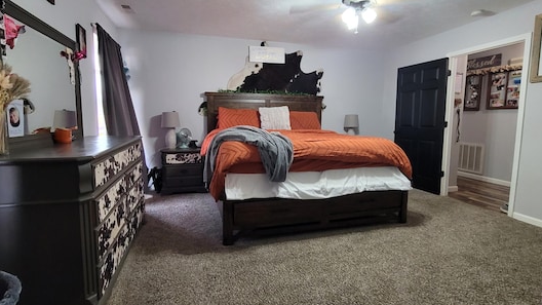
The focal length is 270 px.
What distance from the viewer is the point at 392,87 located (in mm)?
4912

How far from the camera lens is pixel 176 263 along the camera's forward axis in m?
1.98

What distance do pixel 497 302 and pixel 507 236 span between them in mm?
1223

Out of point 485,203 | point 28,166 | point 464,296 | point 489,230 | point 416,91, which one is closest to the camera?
point 28,166

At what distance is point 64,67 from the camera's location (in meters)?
2.05

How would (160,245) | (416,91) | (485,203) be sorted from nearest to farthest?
(160,245) → (485,203) → (416,91)

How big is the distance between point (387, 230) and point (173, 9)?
3.29m

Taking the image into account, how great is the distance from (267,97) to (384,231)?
2629 mm

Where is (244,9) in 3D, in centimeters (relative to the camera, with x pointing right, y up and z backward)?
(-31, 164, -299)

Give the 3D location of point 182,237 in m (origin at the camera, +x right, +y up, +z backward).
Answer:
(-0.81, -0.77, -2.40)

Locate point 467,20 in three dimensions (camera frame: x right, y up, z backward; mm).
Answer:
(2444, 1659, -3374)

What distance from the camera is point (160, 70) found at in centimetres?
393

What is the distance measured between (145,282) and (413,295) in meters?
1.69

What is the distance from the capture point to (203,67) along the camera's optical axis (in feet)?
13.5

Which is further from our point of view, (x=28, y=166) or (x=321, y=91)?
(x=321, y=91)

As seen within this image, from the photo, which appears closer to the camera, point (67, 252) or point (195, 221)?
point (67, 252)

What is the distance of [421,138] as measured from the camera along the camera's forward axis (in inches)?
165

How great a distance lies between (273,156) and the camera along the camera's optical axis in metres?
2.19

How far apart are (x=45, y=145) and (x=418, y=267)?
8.94 ft

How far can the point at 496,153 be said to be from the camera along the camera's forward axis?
4739 millimetres

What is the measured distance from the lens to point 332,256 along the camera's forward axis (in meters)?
2.13

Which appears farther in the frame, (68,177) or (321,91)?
(321,91)

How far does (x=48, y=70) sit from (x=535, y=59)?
447cm
